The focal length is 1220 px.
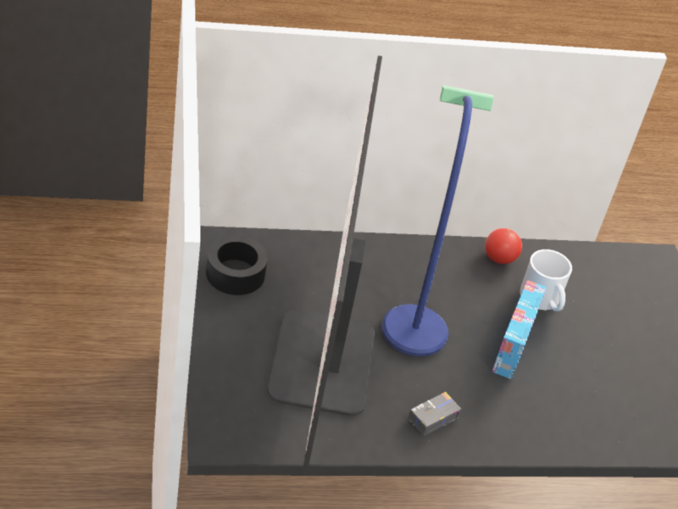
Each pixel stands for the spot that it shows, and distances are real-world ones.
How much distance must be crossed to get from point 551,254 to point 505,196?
545 mm

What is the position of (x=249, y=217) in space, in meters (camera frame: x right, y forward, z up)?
(-0.208, 2.833, 0.086)

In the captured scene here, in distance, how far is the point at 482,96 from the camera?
2.092m

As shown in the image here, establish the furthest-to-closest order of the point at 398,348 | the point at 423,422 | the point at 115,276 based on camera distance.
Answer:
the point at 115,276 > the point at 398,348 > the point at 423,422

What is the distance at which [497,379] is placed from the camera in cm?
218.5

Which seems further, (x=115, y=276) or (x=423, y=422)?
(x=115, y=276)

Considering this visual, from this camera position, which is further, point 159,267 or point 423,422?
point 159,267

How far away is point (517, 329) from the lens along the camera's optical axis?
215.2 centimetres

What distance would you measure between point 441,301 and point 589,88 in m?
0.678

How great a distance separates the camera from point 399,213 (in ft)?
9.418

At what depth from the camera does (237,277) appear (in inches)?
87.14

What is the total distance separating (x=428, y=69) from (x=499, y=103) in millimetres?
191

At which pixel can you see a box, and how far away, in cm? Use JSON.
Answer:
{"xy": [519, 329], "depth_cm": 215.3}

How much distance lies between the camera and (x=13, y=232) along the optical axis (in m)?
3.398

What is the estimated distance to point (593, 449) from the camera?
6.891ft

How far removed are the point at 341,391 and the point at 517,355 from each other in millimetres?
320

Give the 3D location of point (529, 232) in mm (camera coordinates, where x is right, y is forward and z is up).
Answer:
(463, 2957, 53)

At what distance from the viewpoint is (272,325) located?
86.72 inches
